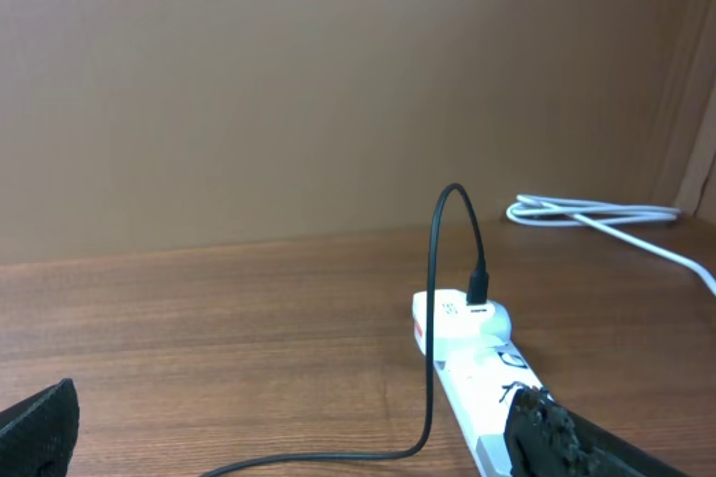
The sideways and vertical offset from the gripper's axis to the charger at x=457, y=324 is 0.122 meters right and 0.122 meters down.
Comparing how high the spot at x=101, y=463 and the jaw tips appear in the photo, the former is lower.
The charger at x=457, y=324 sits 0.272 meters from the gripper's fingertips.
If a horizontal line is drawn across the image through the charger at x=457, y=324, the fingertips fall below it.
